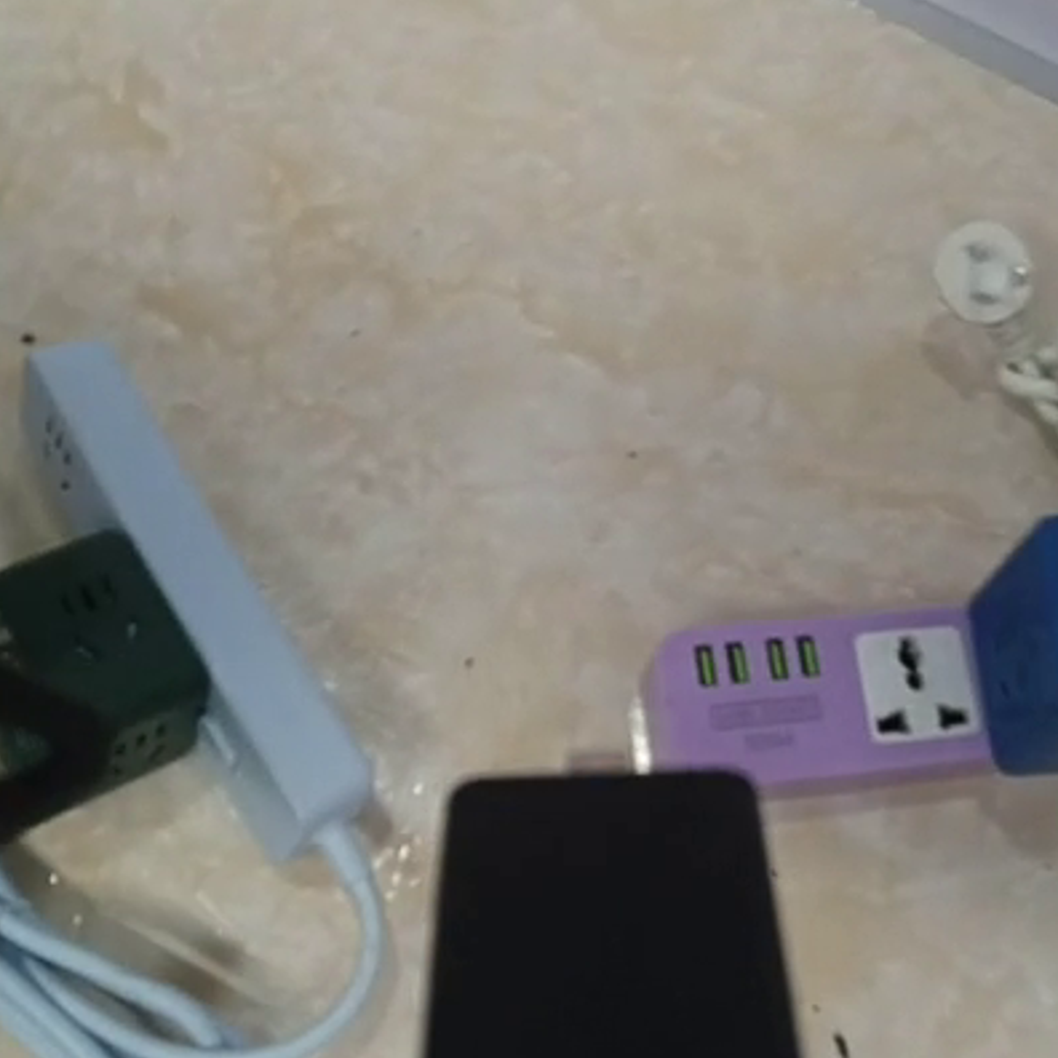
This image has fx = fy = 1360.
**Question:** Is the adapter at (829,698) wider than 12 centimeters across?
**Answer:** No.

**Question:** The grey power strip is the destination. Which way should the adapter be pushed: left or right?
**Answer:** Left.

